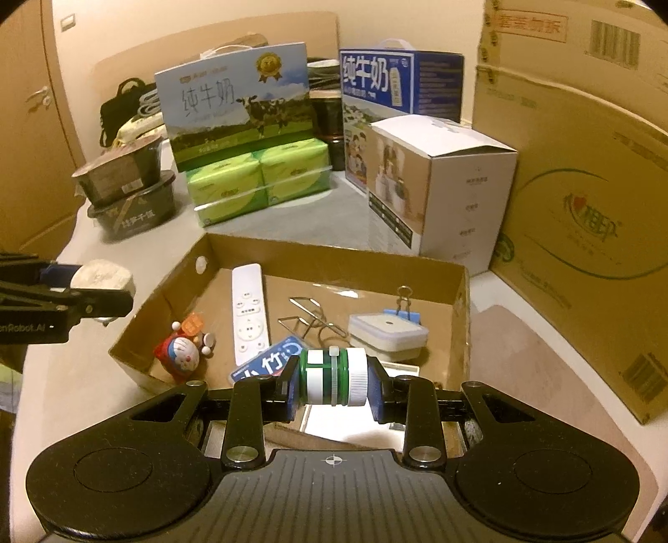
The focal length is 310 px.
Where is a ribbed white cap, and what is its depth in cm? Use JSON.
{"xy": [358, 378], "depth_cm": 12.1}
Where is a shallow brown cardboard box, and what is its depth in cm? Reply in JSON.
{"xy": [316, 272], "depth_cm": 38.7}
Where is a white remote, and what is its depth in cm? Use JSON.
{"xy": [249, 313], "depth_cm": 34.8}
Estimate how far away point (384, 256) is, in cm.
34.1
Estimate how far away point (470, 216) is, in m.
0.320
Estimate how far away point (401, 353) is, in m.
0.269
